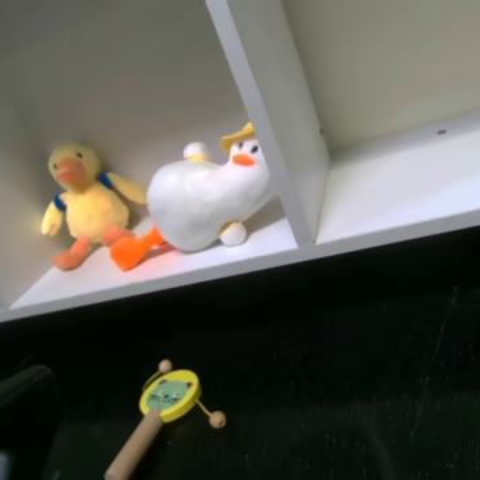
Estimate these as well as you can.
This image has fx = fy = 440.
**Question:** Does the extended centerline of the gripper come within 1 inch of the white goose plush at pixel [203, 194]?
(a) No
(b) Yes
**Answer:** a

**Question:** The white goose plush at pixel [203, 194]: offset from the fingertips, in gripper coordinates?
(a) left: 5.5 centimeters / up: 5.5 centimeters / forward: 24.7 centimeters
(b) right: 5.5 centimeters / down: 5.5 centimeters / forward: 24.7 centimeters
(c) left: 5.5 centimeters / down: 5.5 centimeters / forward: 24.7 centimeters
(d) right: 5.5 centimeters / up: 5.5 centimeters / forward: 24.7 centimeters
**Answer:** c

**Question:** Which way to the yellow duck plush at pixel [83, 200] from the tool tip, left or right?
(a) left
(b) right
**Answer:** a

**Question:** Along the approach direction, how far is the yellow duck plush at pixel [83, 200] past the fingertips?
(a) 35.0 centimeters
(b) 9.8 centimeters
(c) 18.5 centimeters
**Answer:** a

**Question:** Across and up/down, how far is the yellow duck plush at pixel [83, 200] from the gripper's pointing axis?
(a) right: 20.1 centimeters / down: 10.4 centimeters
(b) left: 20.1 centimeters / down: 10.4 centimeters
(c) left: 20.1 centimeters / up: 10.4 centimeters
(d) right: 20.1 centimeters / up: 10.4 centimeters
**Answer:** b

